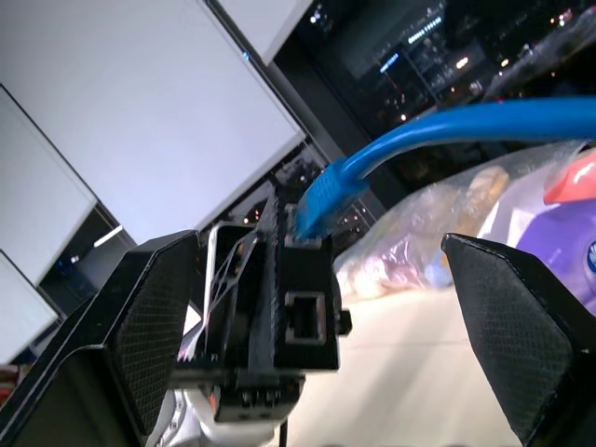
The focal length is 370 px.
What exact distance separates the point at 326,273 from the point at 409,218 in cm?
54.8

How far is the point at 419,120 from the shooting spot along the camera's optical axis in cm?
7.0

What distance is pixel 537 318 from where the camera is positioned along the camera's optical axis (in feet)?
0.21

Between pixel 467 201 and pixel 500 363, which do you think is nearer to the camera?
pixel 500 363

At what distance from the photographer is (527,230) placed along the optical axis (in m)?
0.33

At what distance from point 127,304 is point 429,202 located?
0.61m

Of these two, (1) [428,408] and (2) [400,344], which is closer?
(1) [428,408]

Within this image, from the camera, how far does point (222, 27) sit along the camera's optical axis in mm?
986

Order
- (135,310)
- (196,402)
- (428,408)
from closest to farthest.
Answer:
(135,310)
(196,402)
(428,408)

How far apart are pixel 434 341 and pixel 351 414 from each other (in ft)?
0.40

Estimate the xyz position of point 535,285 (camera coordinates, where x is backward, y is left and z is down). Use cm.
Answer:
(-6.9, -4.6, 1.2)

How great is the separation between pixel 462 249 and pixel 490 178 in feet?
1.78

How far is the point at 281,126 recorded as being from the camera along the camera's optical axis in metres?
1.06

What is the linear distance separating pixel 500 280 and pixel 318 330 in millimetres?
42

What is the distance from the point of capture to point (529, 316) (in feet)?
0.22

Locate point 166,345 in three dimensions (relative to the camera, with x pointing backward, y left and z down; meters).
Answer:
(-0.078, 0.027, 0.026)

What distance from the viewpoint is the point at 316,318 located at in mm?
91

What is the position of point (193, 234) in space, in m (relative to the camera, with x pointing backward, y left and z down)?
(-0.101, 0.028, 0.003)

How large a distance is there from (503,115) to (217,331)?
109 mm

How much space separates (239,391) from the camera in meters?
0.15

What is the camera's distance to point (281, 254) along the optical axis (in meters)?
0.10

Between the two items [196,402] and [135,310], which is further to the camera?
[196,402]

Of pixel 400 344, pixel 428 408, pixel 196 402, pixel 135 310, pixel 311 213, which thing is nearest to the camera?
pixel 135 310
